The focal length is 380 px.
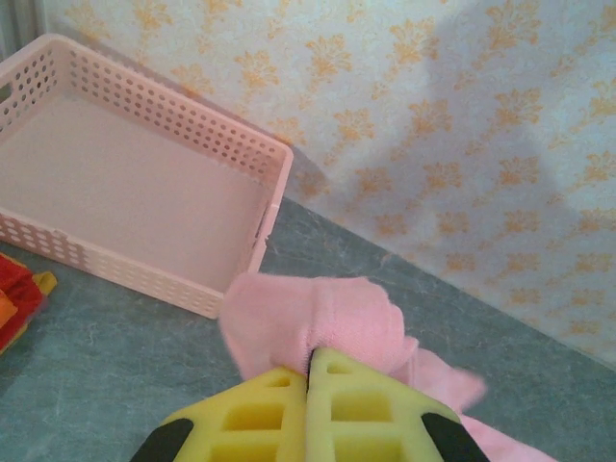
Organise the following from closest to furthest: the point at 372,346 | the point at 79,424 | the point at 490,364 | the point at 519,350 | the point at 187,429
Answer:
the point at 187,429
the point at 372,346
the point at 79,424
the point at 490,364
the point at 519,350

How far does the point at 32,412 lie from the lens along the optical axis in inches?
13.09

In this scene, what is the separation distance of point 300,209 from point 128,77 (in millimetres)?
298

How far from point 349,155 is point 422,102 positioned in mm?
121

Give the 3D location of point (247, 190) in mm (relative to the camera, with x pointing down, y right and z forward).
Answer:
(-62, -82, 559)

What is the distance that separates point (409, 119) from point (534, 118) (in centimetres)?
14.1

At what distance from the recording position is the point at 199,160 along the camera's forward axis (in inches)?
21.64

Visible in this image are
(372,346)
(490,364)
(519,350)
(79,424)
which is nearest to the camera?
(372,346)

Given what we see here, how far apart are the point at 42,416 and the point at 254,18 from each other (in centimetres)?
45.2

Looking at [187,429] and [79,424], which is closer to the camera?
[187,429]

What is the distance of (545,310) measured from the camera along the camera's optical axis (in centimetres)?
68.2

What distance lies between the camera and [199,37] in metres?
0.46

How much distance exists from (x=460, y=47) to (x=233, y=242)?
35.0 cm

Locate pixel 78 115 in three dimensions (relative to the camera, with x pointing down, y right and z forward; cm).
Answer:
(-15.8, -30.4, 50.7)

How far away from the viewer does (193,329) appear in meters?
0.43

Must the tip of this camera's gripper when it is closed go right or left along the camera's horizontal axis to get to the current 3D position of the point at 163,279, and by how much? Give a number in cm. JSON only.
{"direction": "left", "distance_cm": 14.1}

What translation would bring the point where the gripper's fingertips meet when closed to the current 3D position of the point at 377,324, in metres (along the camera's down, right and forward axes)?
(-0.011, 0.018, 0.003)

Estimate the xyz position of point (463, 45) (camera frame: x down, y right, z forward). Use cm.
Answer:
(-19.7, 16.9, 39.7)

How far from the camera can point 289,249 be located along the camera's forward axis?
54.7cm

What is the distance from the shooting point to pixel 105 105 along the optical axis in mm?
525

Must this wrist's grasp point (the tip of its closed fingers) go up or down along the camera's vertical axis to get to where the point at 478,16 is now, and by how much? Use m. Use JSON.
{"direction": "up", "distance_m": 0.249}

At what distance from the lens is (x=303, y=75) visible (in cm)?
46.2

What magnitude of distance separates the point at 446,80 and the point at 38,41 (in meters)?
0.48

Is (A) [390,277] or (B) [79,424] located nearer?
(B) [79,424]

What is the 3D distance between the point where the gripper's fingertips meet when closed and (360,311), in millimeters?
20

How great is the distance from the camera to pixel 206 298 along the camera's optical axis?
394mm

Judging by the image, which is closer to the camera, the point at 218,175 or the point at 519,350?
the point at 218,175
